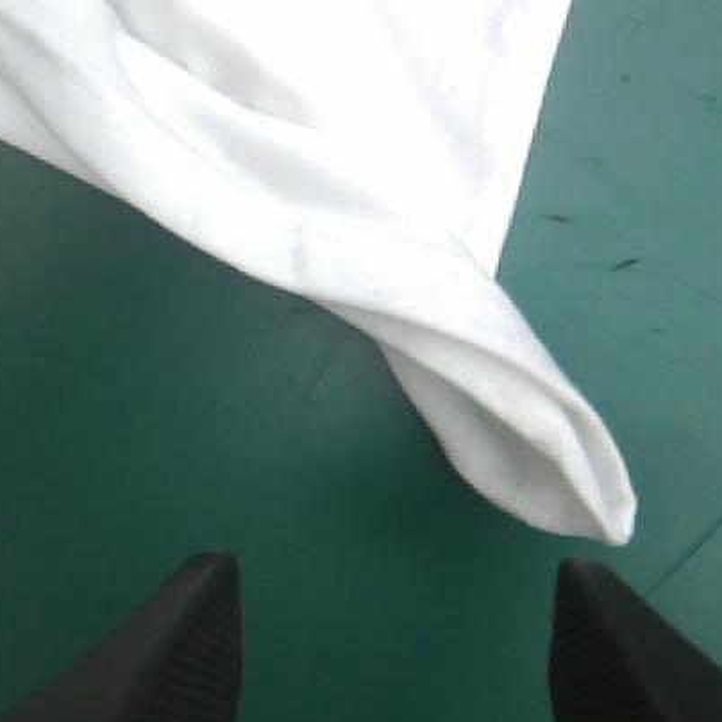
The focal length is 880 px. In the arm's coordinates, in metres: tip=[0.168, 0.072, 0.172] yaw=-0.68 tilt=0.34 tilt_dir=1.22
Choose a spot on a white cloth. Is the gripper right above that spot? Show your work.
White cloth: pixel (335, 143)
Spot straight below the gripper: (433, 504)
Offset right in the picture ≈ -0.024 m
Offset up in the picture ≈ 0.084 m
Picture right, in the arm's axes = (cos(yaw), sin(yaw)) = (cos(-0.68), sin(-0.68)) = (0.778, -0.629)
Picture up, in the arm's axes = (-sin(yaw), cos(yaw)) = (0.629, 0.778)
Move = offset right × picture right + offset up × picture up = -0.024 × (0.778, -0.629) + 0.084 × (0.629, 0.778) = (0.034, 0.080) m
New position = tip + move = (0.168, 0.072) + (0.034, 0.080) = (0.202, 0.152) m
Length of the move = √(0.034² + 0.080²) = 0.087 m
Lined up (within 0.02 m)? 0.087 ≥ 0.02, so no
